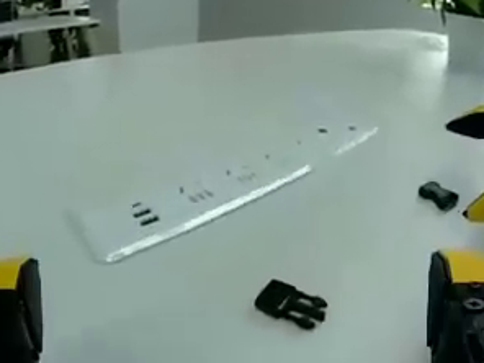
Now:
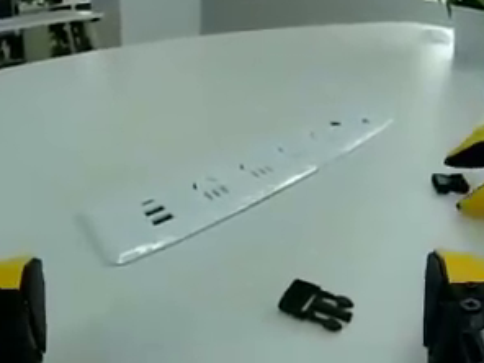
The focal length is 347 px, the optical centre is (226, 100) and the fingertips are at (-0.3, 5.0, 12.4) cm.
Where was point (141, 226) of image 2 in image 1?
[129, 227]
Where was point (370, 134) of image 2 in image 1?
[357, 141]
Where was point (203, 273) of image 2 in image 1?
[187, 272]
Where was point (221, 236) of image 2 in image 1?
[207, 236]
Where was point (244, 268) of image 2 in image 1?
[226, 269]
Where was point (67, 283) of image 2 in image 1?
[60, 280]
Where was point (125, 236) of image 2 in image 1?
[113, 236]
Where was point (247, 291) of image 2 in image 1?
[230, 291]
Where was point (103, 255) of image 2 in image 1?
[93, 254]
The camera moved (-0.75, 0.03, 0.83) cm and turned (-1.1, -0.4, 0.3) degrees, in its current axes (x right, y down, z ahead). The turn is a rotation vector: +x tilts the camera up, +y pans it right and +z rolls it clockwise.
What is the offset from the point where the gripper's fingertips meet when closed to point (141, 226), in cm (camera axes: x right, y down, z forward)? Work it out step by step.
Same point in image 1: (129, 227)
Lens distortion: too large to triangulate
Depth ≈ 19.7 cm
Right of the camera ≈ -5.2 cm
Down from the camera ≈ 7.7 cm
From the fingertips = (right, down, depth) − fingertips = (-5.2, 7.7, 19.7) − (-0.3, 5.0, 12.4) = (-4.9, 2.7, 7.3) cm
Between the fingers? no
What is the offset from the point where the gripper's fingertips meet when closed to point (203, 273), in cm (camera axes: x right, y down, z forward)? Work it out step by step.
Same point in image 1: (187, 272)
Lens distortion: too large to triangulate
Depth ≈ 16.2 cm
Right of the camera ≈ -1.2 cm
Down from the camera ≈ 8.9 cm
From the fingertips = (right, down, depth) − fingertips = (-1.2, 8.9, 16.2) − (-0.3, 5.0, 12.4) = (-0.9, 3.9, 3.8) cm
Between the fingers? no
